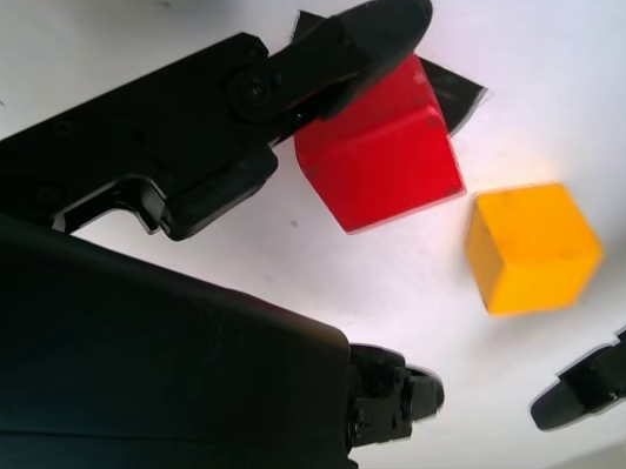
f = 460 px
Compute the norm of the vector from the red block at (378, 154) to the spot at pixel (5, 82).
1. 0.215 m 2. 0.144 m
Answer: 2
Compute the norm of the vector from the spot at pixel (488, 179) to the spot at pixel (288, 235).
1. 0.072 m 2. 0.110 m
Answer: 2
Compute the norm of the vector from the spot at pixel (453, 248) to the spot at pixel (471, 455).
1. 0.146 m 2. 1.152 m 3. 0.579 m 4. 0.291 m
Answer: 3
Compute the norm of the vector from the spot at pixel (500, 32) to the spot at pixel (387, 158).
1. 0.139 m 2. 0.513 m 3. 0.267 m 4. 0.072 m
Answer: 4
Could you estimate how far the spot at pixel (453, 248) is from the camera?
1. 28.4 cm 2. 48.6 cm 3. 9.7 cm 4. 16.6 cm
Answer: 1
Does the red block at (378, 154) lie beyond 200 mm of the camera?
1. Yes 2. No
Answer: 2
